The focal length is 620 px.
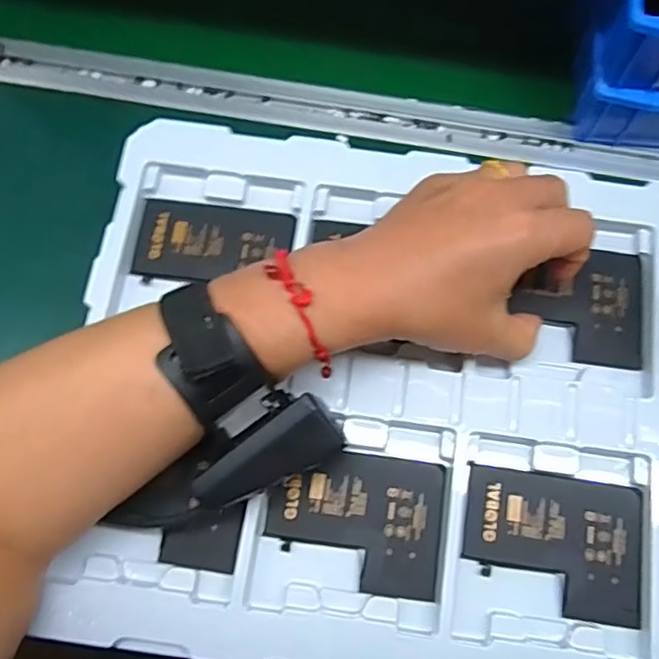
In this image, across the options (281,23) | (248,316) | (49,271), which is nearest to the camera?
(248,316)

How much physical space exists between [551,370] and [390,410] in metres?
0.09

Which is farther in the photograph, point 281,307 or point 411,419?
point 411,419

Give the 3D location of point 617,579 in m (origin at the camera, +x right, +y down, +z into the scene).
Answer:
(0.144, 0.125, 0.297)

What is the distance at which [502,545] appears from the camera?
0.30 metres

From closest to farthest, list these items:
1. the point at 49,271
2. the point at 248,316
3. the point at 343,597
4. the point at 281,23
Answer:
the point at 248,316, the point at 343,597, the point at 49,271, the point at 281,23

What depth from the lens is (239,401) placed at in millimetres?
284

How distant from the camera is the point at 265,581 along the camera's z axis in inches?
11.91

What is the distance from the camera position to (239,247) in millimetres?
358

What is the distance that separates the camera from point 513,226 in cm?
27.3

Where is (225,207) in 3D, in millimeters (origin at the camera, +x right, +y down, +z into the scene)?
(-60, -71, 365)

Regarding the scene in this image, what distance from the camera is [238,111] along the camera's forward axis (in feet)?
1.67

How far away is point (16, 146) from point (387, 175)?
31.0 cm

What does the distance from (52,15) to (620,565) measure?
2.047 feet

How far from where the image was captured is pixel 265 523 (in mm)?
312

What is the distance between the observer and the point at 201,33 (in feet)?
2.12

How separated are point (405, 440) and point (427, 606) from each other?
0.270ft

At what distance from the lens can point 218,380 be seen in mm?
260

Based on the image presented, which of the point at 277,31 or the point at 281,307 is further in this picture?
the point at 277,31

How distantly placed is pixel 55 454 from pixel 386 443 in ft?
0.51

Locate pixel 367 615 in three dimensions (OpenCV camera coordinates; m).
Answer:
(0.018, 0.139, 0.294)

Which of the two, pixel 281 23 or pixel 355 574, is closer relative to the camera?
pixel 355 574

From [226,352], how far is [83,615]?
0.15m
